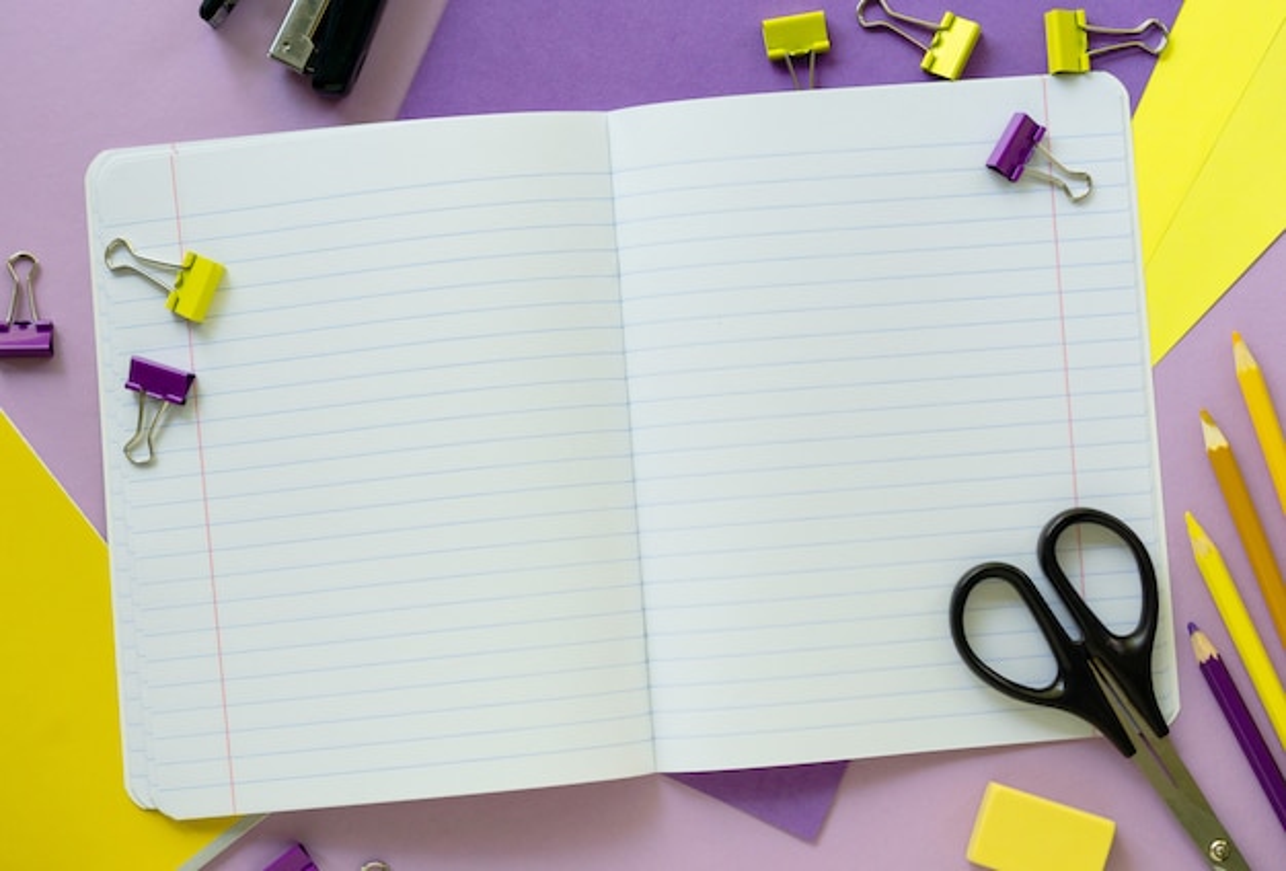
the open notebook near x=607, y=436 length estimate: 325mm
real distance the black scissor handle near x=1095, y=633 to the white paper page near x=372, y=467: 228mm
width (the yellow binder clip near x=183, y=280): 18mm
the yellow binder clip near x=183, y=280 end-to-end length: 36mm
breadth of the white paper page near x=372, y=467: 162mm
